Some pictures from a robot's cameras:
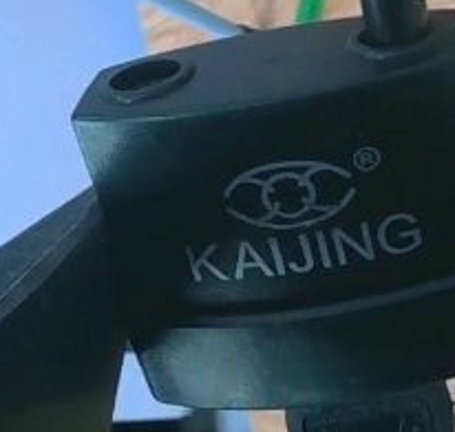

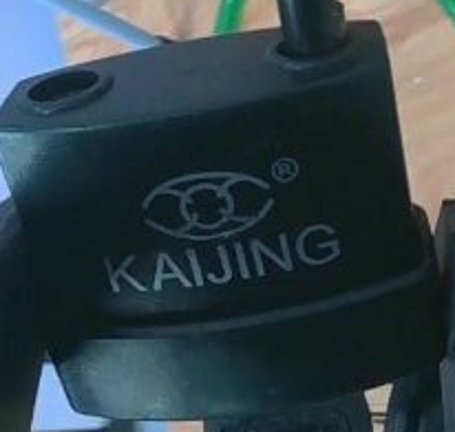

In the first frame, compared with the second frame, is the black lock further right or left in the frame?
right
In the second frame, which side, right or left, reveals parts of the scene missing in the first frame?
right
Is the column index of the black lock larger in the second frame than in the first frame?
no
